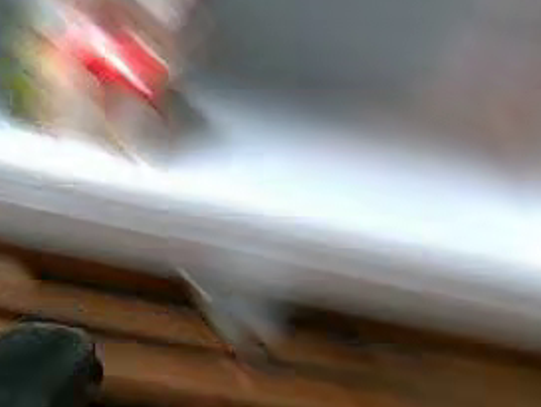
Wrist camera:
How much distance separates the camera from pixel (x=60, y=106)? ~37.3 centimeters
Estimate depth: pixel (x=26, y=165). ~35.4 centimeters
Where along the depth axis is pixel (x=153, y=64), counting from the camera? ~37.4 centimeters
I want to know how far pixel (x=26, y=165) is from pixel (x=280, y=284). ~12.4 centimeters
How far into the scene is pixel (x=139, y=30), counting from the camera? ~37.0 centimeters
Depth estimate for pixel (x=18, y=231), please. ~36.6 centimeters
